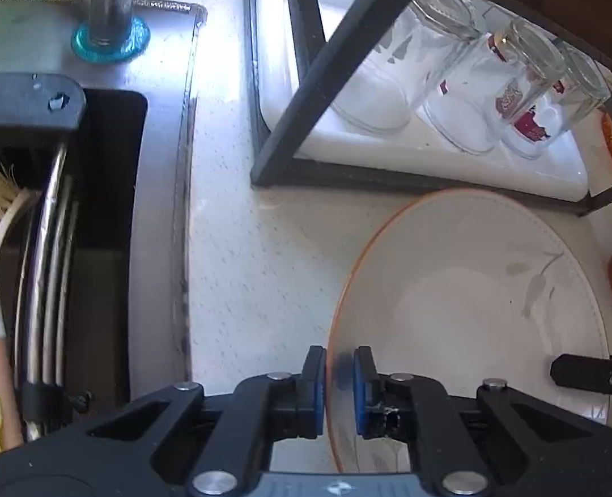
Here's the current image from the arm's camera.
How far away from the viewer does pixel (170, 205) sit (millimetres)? Around 182 millimetres
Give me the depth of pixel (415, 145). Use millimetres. Around 234 millimetres
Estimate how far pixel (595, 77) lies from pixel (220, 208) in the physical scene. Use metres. Around 0.276 metres
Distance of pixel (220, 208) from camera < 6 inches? No
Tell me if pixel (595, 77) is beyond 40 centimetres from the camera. No
